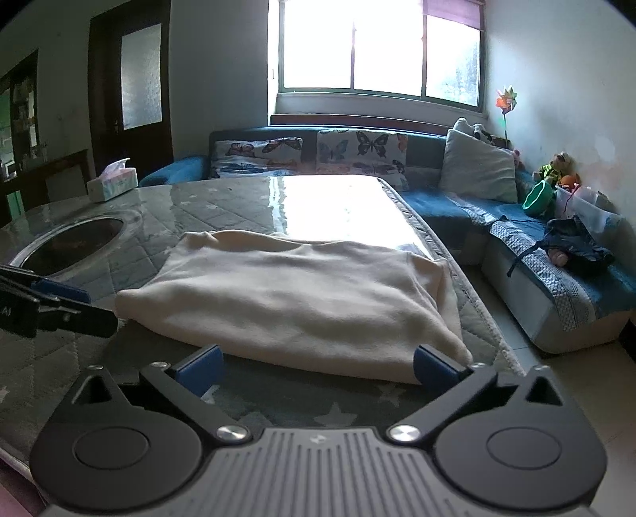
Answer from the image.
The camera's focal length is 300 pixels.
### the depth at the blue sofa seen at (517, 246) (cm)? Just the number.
116

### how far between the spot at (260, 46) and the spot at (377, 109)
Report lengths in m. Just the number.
1.22

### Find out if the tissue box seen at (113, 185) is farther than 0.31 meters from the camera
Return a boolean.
True

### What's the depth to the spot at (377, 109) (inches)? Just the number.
92

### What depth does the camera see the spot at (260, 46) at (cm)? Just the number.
159

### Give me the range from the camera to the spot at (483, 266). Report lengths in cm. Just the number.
150

